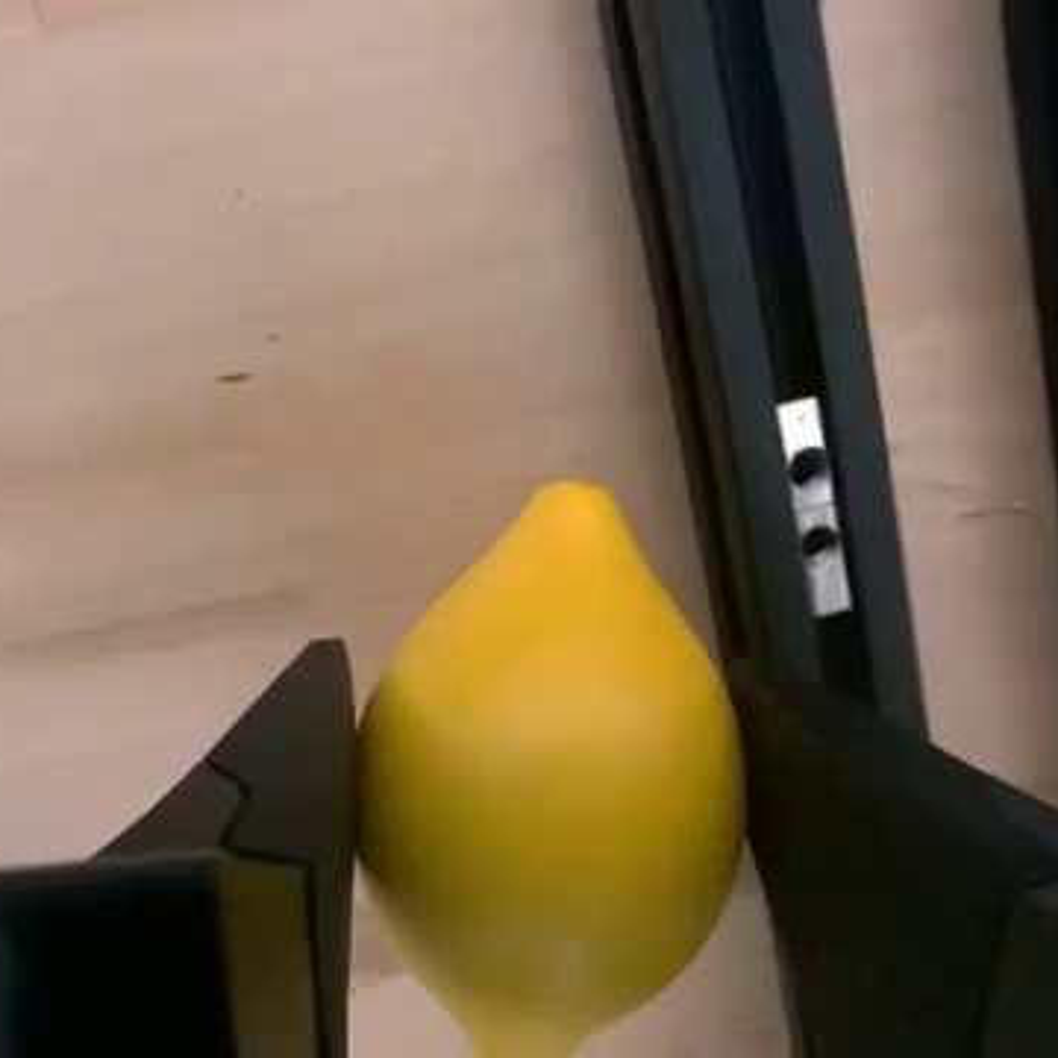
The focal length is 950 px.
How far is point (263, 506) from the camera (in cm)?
13.0
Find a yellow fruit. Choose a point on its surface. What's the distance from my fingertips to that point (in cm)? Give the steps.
Where the fingertips would meet: pixel (557, 698), depth ≈ 10.9 cm
Yellow fruit: pixel (548, 724), depth ≈ 9.5 cm
Ahead = object depth − fingertip depth = 9.5 − 10.9 = -1.4 cm
Right of the fingertips ≈ -0.2 cm
Down from the fingertips ≈ 0.0 cm
Straight-line distance = √(ahead² + right² + down²) = √((-1.4)² + (-0.2)² + 0.0²) = 1.4 cm
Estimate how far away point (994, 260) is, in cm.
13.3
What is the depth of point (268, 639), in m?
0.133
